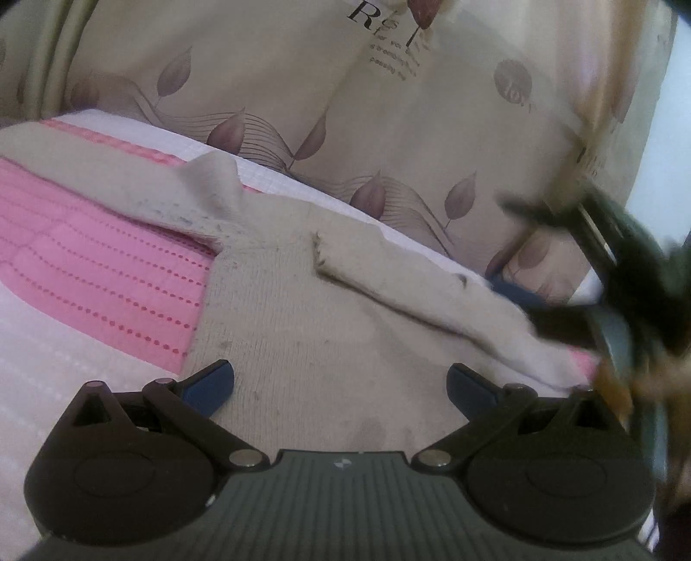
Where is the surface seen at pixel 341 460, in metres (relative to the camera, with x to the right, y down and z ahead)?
(0.000, 0.036, 0.061)

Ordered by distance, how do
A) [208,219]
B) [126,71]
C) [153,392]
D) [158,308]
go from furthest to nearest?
[126,71], [208,219], [158,308], [153,392]

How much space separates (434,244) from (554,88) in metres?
0.377

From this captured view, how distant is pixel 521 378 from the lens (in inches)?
11.73

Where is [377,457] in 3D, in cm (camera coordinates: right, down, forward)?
(0.7, 3.6, 6.2)

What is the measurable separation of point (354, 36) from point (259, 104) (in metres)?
0.176

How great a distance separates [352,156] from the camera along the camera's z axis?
0.457 meters

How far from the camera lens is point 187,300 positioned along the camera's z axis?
0.183 meters

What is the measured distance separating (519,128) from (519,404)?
524 millimetres

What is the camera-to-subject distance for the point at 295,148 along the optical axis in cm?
45.5

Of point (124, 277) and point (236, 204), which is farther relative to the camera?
point (236, 204)

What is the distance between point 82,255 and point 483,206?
559mm

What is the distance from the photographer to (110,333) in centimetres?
13.4

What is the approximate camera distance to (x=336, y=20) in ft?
1.137

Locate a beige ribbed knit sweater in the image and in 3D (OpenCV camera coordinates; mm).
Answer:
(302, 337), at (-24, 31, 197)

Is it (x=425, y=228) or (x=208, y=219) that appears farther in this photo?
(x=425, y=228)

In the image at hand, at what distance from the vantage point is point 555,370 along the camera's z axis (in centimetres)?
34.4

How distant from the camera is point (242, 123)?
0.432 meters
